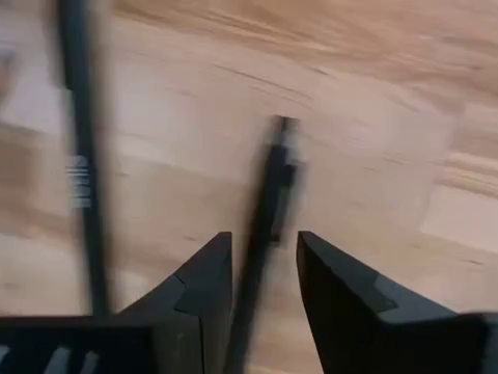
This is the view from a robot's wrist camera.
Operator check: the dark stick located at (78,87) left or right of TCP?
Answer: Left, as far as I can tell.
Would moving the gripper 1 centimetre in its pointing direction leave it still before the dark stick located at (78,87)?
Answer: yes
